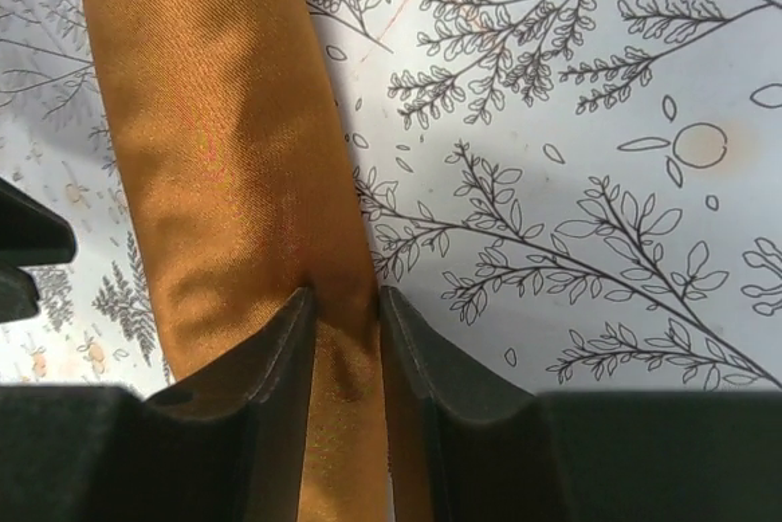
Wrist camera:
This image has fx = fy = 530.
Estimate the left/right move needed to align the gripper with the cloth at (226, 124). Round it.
left by 0.03 m
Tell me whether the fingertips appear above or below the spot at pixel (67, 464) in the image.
above
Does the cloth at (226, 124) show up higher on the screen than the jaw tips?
yes
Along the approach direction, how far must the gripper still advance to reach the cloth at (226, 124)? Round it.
about 0.02 m
